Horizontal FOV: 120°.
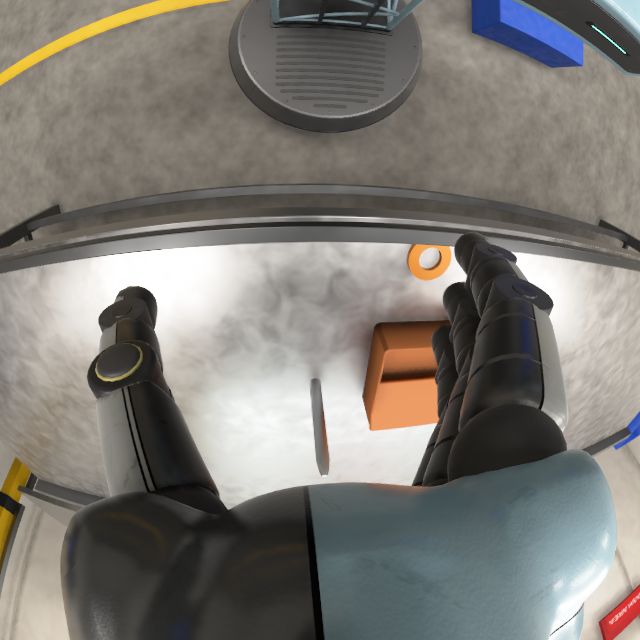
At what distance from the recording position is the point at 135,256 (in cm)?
37.3

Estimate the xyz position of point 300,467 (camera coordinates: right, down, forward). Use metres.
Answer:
(-0.050, 0.377, 0.716)

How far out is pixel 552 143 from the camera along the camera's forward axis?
1.012 meters

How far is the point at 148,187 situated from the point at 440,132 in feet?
4.027

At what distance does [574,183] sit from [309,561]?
75.84 inches

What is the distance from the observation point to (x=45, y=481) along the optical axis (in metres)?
0.837

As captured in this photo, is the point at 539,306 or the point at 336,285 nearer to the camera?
the point at 539,306

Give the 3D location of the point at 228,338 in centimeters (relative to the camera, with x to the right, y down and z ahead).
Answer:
(-14.5, 2.9, 46.7)

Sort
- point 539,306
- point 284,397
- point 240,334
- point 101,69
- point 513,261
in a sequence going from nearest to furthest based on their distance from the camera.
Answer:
point 539,306
point 513,261
point 240,334
point 284,397
point 101,69

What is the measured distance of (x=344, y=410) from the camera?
591mm

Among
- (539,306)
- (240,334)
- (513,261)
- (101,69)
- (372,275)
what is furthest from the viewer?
(101,69)

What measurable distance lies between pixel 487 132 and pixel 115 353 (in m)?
1.473

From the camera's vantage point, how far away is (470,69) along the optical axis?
2.778 feet

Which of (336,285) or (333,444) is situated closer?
(336,285)

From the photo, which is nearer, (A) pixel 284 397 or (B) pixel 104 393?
(B) pixel 104 393

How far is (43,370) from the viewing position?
477 mm

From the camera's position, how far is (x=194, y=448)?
3.06 inches

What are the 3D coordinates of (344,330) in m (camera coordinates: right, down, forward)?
(0.038, 0.016, 0.477)

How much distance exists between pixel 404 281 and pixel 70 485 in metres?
1.440

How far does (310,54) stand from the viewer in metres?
0.620

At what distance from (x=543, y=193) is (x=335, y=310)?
1468 millimetres

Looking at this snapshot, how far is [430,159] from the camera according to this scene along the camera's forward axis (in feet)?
3.560

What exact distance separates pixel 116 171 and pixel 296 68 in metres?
0.866
